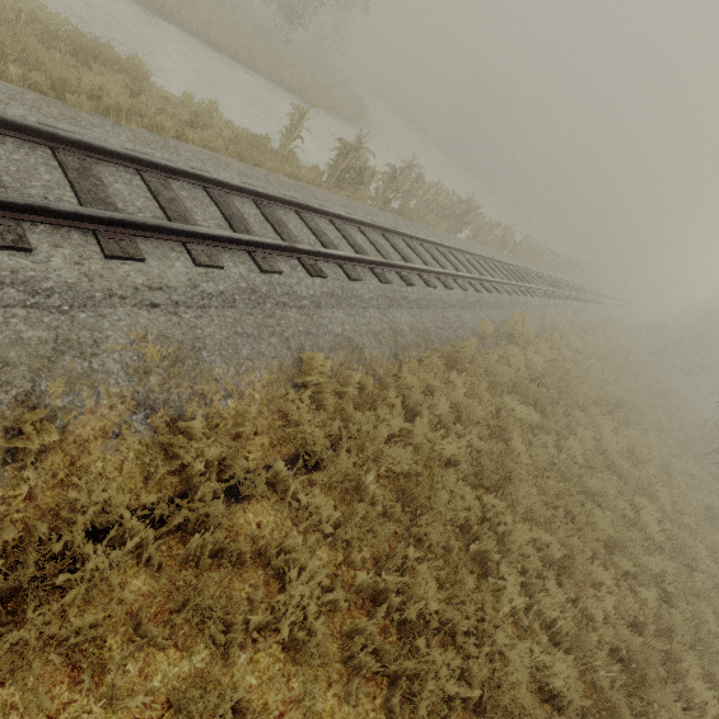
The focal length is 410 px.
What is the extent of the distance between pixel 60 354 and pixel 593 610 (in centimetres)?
718

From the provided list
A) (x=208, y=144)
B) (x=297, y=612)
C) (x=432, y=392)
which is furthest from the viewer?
(x=208, y=144)

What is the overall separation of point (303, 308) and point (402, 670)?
4.45 meters

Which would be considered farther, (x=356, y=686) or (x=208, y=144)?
(x=208, y=144)

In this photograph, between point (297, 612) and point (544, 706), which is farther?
point (544, 706)

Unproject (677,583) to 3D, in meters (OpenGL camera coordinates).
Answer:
(5.75, -4.02, -7.28)

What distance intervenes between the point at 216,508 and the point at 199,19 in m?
21.2

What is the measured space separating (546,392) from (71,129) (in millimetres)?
11203

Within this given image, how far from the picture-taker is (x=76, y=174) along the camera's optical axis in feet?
15.9

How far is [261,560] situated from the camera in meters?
3.83

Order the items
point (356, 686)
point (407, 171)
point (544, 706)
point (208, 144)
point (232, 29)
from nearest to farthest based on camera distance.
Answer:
point (356, 686), point (544, 706), point (208, 144), point (407, 171), point (232, 29)

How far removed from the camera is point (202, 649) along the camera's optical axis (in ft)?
10.5

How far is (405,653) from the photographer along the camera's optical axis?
3.74 m

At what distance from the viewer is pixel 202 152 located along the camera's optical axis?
7.92 metres

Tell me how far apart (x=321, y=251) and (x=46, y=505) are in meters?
5.08

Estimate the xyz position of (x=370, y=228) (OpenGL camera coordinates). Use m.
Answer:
(0.30, 3.26, -9.93)

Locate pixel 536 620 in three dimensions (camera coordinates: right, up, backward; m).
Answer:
(2.22, -3.25, -5.15)

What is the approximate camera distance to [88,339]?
12.3ft

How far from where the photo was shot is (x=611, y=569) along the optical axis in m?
6.93

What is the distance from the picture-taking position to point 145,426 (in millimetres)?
3796

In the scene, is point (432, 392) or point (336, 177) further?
point (336, 177)

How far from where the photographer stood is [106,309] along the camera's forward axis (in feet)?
13.4
